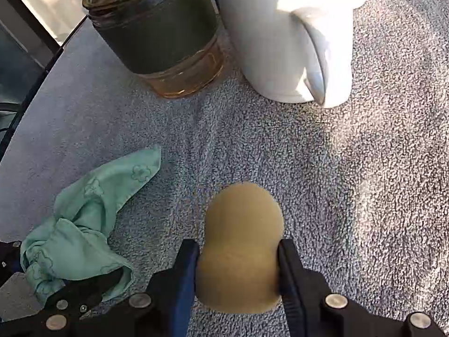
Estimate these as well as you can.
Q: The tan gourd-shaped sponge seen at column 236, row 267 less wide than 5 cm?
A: yep
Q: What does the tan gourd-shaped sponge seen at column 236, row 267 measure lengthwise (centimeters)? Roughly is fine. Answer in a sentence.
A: The true length of the tan gourd-shaped sponge seen at column 236, row 267, not its pixel size, is 5 cm.
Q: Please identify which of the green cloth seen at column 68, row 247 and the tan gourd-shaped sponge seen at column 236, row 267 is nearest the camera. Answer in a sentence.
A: The nearer to the camera, of the green cloth seen at column 68, row 247 and the tan gourd-shaped sponge seen at column 236, row 267, is the tan gourd-shaped sponge.
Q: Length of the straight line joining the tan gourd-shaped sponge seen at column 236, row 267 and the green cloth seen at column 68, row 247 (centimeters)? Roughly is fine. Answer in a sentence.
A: Measured point to point, the tan gourd-shaped sponge seen at column 236, row 267 and the green cloth seen at column 68, row 247 are 10 cm apart.
